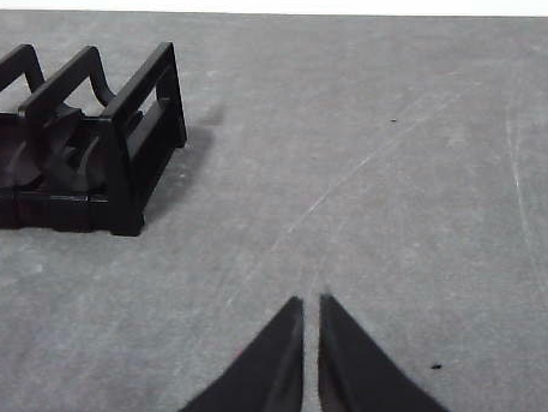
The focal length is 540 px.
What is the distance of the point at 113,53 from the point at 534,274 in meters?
0.466

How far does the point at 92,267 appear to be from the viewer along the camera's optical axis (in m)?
0.311

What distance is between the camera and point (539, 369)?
9.63 inches

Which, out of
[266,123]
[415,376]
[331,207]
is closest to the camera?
[415,376]

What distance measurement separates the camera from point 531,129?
0.427 meters

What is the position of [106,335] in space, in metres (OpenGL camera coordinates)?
(-0.081, -0.062, -0.271)

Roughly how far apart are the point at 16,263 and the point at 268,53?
35.0 centimetres

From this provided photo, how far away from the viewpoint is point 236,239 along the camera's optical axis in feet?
1.070

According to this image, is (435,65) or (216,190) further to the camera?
(435,65)

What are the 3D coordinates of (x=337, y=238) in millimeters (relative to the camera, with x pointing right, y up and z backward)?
(38, -20, -324)

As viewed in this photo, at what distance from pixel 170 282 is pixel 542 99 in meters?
0.370

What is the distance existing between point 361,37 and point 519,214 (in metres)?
0.341

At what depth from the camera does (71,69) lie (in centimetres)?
35.0

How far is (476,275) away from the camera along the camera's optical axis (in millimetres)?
294

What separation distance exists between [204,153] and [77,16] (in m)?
0.383

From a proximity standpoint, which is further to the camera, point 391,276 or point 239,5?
point 239,5

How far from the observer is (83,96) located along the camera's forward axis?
19.29 inches

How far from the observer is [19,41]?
60.7 centimetres

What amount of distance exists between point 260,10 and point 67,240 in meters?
0.462

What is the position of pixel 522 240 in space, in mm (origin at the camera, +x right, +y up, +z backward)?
(148, -21, -316)

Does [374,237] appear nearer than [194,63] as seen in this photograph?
Yes

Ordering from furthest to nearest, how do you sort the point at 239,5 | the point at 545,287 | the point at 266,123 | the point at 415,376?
1. the point at 239,5
2. the point at 266,123
3. the point at 545,287
4. the point at 415,376

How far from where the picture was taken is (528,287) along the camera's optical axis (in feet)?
0.938
